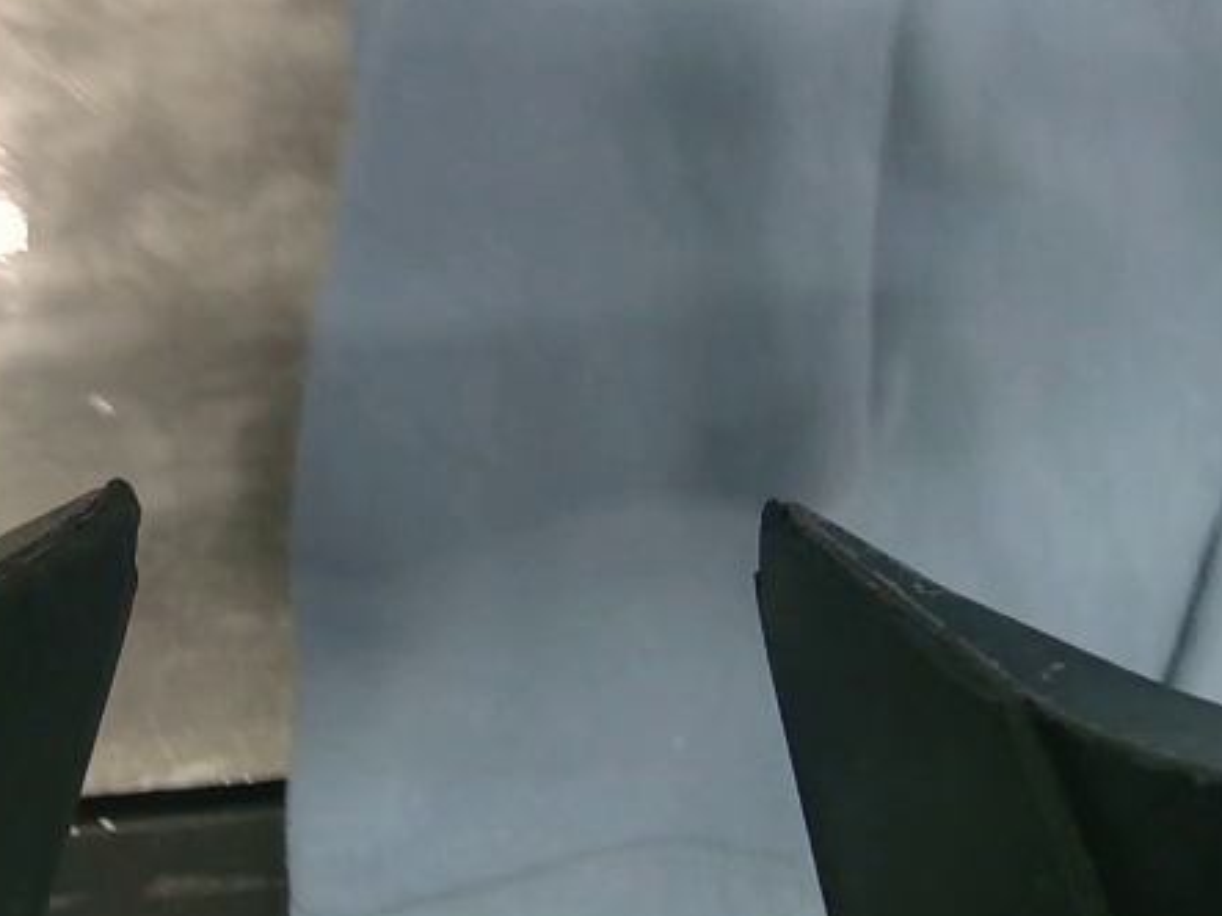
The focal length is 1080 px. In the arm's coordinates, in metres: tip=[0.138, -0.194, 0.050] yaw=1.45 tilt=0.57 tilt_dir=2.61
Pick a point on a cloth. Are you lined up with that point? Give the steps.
Cloth: at (862, 133)
Going straight down, the gripper lands at: (396, 407)
Gap right in the image ≈ 0.081 m
Gap up in the image ≈ 0.045 m
Image right, in the arm's axes = (cos(yaw), sin(yaw)) = (cos(1.45), sin(1.45)) = (0.121, 0.993)
Image up, in the arm's axes = (-sin(yaw), cos(yaw)) = (-0.993, 0.121)
Move = gap right · image right + gap up · image up = 0.081 · (0.121, 0.993) + 0.045 · (-0.993, 0.121) = (-0.035, 0.086) m
Goal = tip + move = (0.138, -0.194) + (-0.035, 0.086) = (0.103, -0.108) m
Distance to move = √((-0.035)² + 0.086²) = 0.093 m
Lined up (within 0.02 m)? 0.093 ≥ 0.02, so no
